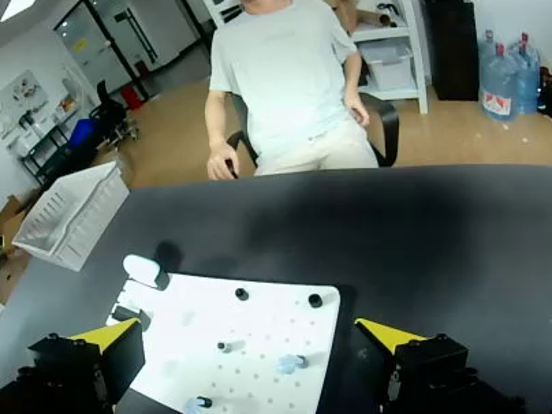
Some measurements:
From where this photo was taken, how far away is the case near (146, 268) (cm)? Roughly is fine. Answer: It's about 33 cm away.
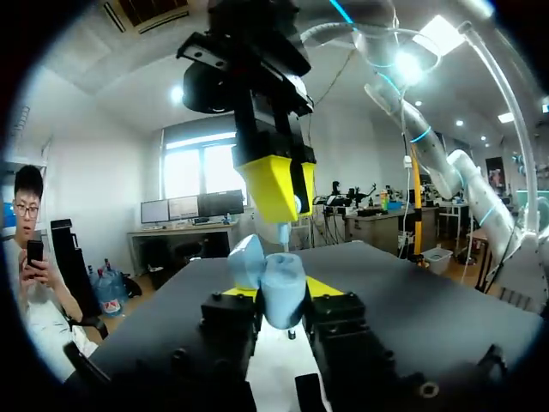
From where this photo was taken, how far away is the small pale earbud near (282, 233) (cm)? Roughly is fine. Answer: It's about 11 cm away.
